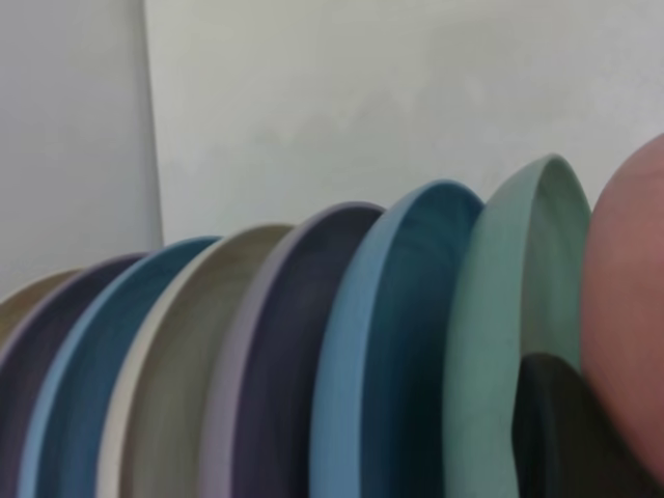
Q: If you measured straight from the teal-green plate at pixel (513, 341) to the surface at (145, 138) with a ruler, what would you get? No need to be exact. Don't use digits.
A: Fourteen inches.
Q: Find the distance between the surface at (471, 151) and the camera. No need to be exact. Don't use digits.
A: Fourteen inches.
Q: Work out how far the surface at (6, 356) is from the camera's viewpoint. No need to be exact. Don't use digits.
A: Nine inches.
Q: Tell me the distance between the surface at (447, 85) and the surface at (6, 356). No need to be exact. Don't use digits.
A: Ten inches.
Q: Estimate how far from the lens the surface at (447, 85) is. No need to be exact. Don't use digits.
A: Fourteen inches.
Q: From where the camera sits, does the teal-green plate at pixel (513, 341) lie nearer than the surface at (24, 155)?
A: Yep.
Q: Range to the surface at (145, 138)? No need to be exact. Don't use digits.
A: Seventeen inches.
